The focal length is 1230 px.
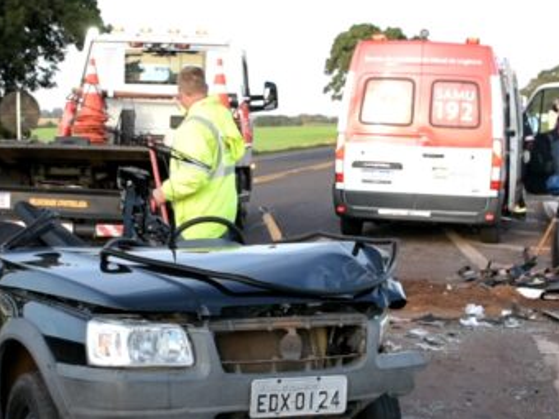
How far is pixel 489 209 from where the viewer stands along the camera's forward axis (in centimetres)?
1606

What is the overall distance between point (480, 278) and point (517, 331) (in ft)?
7.70

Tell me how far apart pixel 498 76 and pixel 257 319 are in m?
12.1

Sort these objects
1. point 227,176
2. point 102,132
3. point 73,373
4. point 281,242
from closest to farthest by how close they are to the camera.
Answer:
point 73,373 < point 281,242 < point 227,176 < point 102,132

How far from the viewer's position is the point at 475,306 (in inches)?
421

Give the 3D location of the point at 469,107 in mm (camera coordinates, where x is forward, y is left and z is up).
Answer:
(16064, -2465, 1324)

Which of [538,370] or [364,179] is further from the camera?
[364,179]

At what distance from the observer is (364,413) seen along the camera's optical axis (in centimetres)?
540

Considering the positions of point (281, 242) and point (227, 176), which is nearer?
point (281, 242)

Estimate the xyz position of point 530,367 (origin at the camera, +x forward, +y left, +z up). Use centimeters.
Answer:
(848, -172, -108)

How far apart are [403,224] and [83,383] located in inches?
591

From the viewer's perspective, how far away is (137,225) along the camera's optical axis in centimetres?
718

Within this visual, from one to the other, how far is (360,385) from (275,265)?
1.93 ft

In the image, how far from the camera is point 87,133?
49.1 ft

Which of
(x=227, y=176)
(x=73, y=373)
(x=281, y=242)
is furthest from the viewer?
(x=227, y=176)

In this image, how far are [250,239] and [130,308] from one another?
1106 cm

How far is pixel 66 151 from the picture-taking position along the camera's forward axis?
786 cm

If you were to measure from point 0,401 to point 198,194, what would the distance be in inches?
89.5

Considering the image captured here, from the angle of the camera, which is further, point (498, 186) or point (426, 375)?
point (498, 186)

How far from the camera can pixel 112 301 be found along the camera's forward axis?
14.7ft

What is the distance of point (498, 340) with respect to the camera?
9434 mm

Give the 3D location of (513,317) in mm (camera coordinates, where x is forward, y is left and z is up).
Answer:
(10407, -1971, -914)

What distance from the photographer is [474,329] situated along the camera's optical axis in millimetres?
9891
